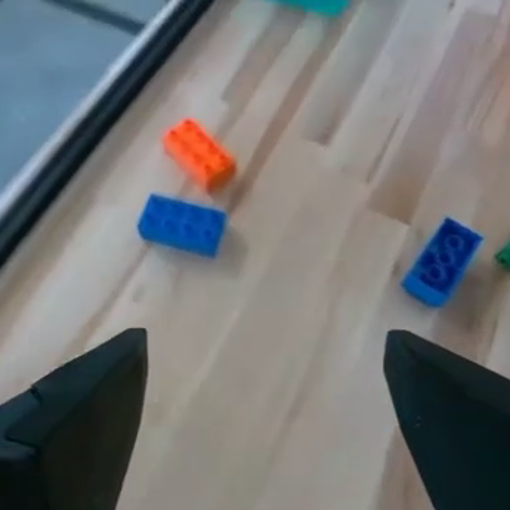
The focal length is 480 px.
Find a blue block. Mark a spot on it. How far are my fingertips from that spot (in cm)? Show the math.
Where the fingertips would meet: pixel (276, 354), depth ~ 11.0 cm
Blue block: pixel (430, 281), depth ~ 35.4 cm
Ahead = object depth - fingertip depth = 35.4 - 11.0 = 24.4 cm
Right of the fingertips ~ 13.7 cm
Down from the fingertips ~ -1.1 cm
Straight-line distance = sqrt(ahead**2 + right**2 + down**2) = sqrt(24.4**2 + 13.7**2 + (-1.1)**2) = 28.0 cm
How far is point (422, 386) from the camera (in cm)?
9.1
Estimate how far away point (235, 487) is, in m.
0.313
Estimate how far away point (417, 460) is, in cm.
9.3
